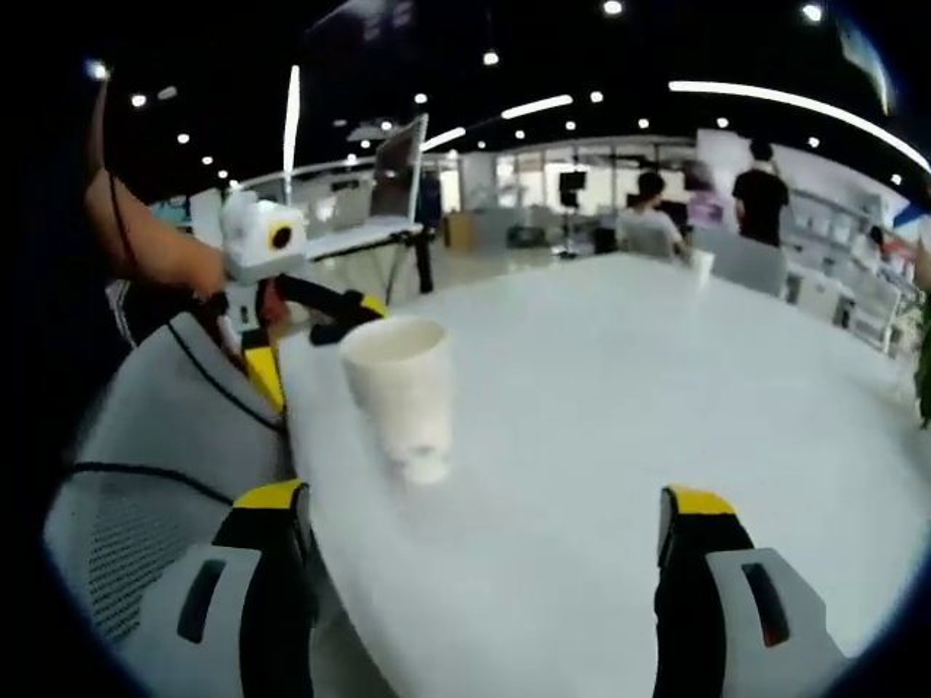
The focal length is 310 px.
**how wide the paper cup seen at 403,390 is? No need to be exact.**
0.06 meters

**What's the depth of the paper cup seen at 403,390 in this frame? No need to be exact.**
0.17 meters

